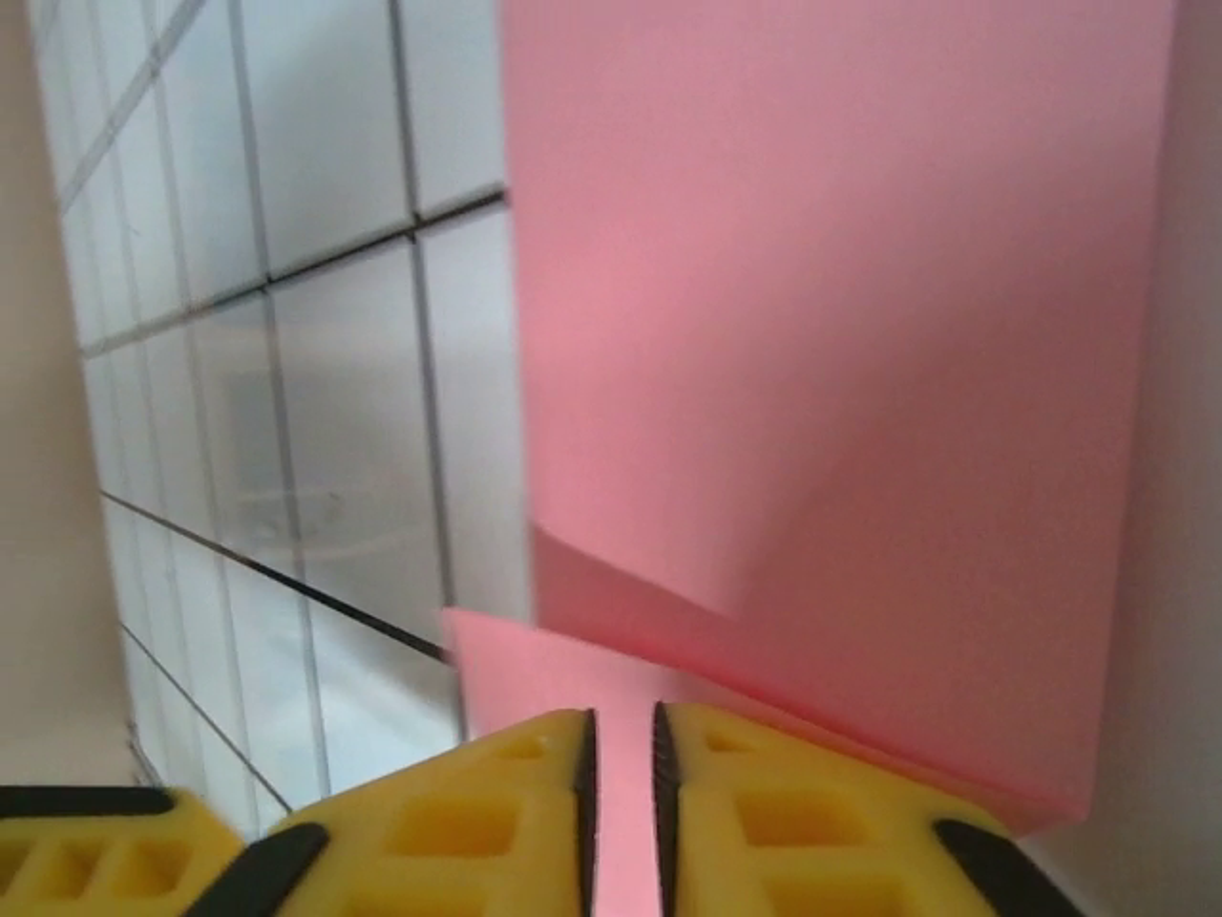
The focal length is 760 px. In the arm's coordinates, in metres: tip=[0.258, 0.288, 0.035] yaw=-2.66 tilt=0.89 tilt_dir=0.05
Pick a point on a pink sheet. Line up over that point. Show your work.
Pink sheet: at (833, 239)
Spot straight below the gripper: (757, 685)
Offset right in the picture ≈ 0.012 m
Offset up in the picture ≈ 0.062 m
Picture right, in the arm's axes = (cos(yaw), sin(yaw)) = (cos(-2.66), sin(-2.66)) = (-0.886, -0.463)
Picture up, in the arm's axes = (-sin(yaw), cos(yaw)) = (0.463, -0.886)
Move = offset right × picture right + offset up × picture up = 0.012 × (-0.886, -0.463) + 0.062 × (0.463, -0.886) = (0.018, -0.060) m
Target = tip + move = (0.258, 0.288) + (0.018, -0.060) = (0.276, 0.228) m
Distance to move = √(0.018² + (-0.060)²) = 0.063 m
Lined up before the move (within 0.02 m)? 0.063 ≥ 0.02, so no
